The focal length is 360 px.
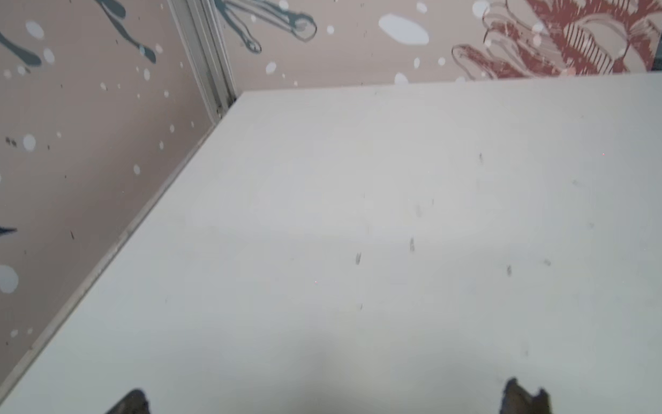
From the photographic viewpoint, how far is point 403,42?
45.1cm

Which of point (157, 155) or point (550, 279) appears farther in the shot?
point (157, 155)

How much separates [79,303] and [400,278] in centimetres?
24.7

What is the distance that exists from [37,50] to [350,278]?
31.0 cm

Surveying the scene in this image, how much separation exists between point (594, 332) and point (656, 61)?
372 mm

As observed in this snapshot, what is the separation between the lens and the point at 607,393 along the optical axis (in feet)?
0.595

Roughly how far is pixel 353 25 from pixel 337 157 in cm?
19.2

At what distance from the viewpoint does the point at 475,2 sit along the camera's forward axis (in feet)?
1.350

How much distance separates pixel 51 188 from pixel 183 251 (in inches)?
5.03

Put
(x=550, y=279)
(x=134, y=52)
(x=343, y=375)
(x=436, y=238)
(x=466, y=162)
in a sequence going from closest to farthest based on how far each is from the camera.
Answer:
(x=343, y=375) < (x=550, y=279) < (x=436, y=238) < (x=466, y=162) < (x=134, y=52)

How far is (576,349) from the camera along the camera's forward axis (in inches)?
7.81

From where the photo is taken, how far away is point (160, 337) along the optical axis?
0.799 feet

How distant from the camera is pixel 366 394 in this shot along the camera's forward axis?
0.195 metres

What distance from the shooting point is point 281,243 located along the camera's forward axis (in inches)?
11.24

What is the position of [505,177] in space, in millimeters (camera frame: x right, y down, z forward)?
(145, -24, 305)

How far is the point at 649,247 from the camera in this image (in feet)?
0.780

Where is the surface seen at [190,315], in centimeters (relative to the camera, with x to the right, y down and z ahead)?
(-9.9, 7.1, 25.2)

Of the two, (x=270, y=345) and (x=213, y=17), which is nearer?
(x=270, y=345)

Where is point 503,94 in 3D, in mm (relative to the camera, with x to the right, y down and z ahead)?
(186, -115, 395)

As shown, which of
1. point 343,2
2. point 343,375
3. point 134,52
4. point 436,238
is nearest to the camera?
point 343,375

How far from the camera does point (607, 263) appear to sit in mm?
233

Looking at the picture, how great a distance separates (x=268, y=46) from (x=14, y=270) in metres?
0.368

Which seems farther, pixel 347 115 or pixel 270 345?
pixel 347 115
